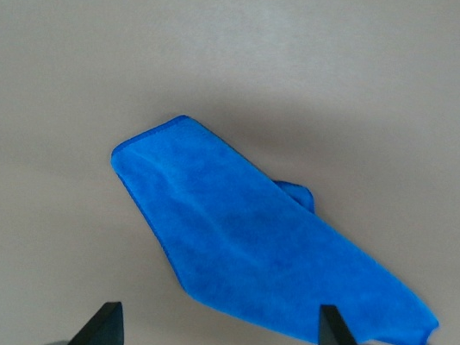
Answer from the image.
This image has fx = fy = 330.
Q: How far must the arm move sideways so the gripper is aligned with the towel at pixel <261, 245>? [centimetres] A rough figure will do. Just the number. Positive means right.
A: 3
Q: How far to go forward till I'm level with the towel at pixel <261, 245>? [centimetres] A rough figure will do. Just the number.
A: 17
